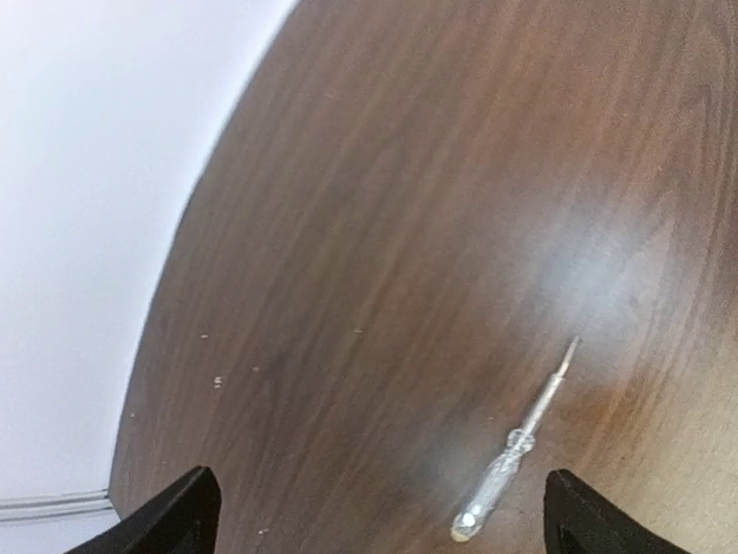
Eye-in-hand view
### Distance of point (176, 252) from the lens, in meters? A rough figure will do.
0.42 meters

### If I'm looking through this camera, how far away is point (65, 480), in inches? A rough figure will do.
17 inches

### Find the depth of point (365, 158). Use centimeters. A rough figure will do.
29 centimeters

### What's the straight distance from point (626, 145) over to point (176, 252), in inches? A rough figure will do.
17 inches

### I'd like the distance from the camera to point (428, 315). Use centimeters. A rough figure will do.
24 centimeters

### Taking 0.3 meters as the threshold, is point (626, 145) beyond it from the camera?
no

